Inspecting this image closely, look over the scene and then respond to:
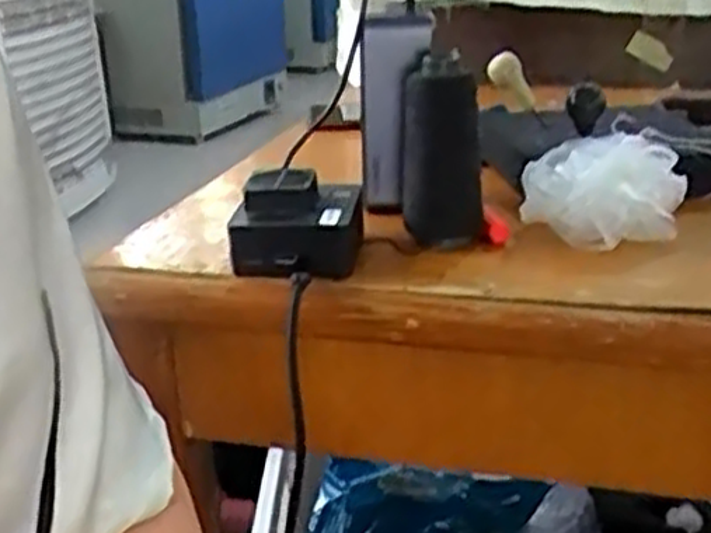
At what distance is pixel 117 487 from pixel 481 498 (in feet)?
1.84

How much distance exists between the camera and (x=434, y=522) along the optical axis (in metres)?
0.83

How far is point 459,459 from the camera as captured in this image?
1.865 feet

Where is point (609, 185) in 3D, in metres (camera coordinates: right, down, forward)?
(0.157, -0.050, 0.597)

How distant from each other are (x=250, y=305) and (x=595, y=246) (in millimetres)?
212

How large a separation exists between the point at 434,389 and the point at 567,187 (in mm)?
145

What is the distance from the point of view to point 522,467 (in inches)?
21.78

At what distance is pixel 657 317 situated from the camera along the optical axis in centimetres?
49.5

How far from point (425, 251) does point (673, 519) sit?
0.43m

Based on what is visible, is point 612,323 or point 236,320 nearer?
point 612,323

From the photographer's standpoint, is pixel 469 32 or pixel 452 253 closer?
pixel 452 253

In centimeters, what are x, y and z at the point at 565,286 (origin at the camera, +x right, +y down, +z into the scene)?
(11.9, 1.1, 54.5)

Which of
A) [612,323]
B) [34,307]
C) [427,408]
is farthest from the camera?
[427,408]

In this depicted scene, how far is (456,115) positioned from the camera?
1.982 feet

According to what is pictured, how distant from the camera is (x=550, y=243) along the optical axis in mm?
603

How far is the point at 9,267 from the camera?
0.26 metres

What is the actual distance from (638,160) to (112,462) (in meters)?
0.41

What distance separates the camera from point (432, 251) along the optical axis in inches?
22.88

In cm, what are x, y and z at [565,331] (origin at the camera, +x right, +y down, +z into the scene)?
(11.0, 3.4, 50.4)

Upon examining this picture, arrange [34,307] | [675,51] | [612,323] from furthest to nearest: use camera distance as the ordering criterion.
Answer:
[675,51] → [612,323] → [34,307]

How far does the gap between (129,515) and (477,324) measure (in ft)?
0.81

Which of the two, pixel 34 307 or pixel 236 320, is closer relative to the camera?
pixel 34 307

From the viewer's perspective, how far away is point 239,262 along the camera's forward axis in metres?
0.56
